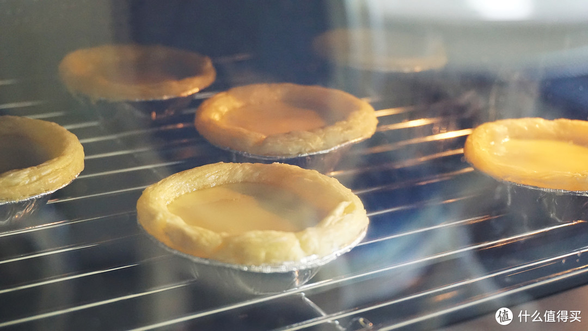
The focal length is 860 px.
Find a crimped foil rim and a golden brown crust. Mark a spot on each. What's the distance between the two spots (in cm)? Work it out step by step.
Crimped foil rim: at (265, 266), depth ≈ 26.5 cm
Golden brown crust: at (255, 240), depth ≈ 26.6 cm
Difference in the image plane ≈ 0.8 cm
Depth difference = 26.6 - 26.5 = 0.1 cm
Distance = sqrt(difference in the image plane^2 + depth difference^2) = sqrt(0.8^2 + 0.1^2) = 0.8 cm
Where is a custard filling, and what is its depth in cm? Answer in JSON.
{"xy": [246, 209], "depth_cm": 29.7}
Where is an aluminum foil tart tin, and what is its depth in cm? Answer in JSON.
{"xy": [256, 274], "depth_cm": 27.0}
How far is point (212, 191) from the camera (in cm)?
30.7
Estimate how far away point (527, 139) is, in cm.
36.1
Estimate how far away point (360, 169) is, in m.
0.369
